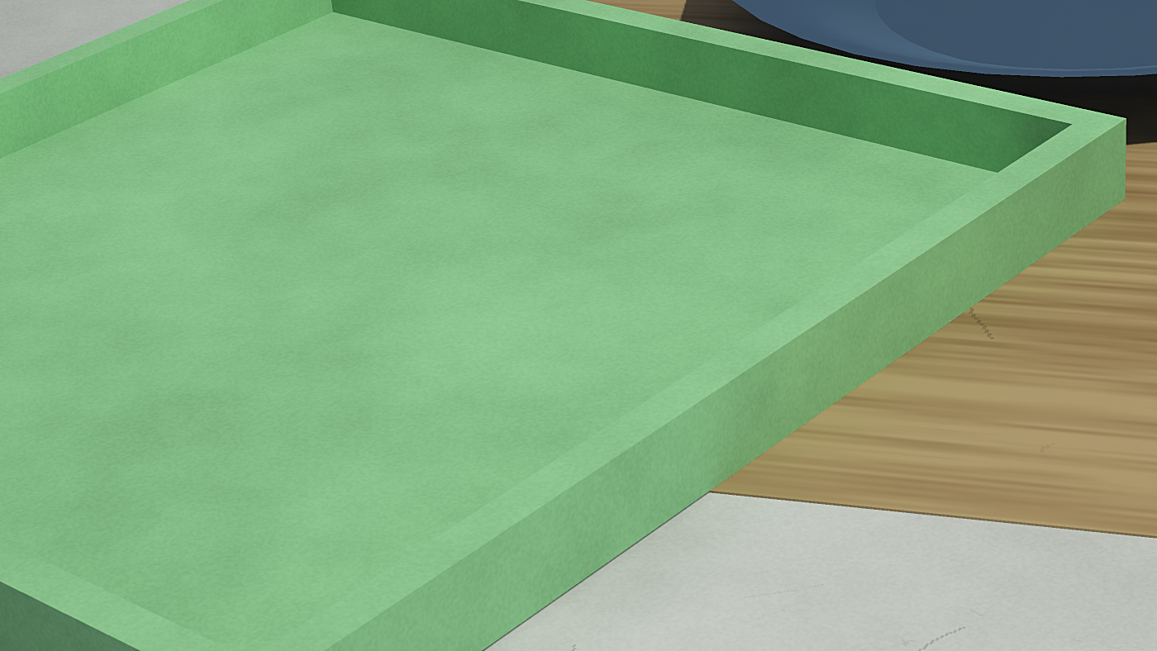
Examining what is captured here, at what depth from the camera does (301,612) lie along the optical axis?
400 mm

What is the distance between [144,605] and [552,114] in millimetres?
201

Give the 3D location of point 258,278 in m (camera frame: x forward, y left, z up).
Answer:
(0.510, 0.064, 0.009)

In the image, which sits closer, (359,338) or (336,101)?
(359,338)

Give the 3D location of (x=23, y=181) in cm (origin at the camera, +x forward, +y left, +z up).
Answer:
(56.4, 12.2, 3.2)

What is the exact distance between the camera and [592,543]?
40.7 centimetres

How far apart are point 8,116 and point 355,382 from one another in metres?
0.15

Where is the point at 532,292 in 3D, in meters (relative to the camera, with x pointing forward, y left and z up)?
(0.494, 0.009, 0.006)

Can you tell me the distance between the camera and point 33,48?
2.133 ft

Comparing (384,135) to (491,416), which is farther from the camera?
(384,135)

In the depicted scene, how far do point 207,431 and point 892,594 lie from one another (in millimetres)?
131

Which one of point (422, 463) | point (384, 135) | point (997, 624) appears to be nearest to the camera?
point (997, 624)

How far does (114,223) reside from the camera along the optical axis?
21.25 inches

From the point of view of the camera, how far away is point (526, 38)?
60.2cm

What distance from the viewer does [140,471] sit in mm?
445

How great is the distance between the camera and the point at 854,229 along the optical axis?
0.51 metres

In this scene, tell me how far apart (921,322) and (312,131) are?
16.9 cm

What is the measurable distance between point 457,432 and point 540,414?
15mm

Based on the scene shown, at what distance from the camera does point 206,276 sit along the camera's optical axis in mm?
513

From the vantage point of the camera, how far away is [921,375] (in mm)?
458

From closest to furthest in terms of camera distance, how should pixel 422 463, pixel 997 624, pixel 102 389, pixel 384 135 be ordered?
1. pixel 997 624
2. pixel 422 463
3. pixel 102 389
4. pixel 384 135

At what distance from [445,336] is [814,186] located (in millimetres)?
92
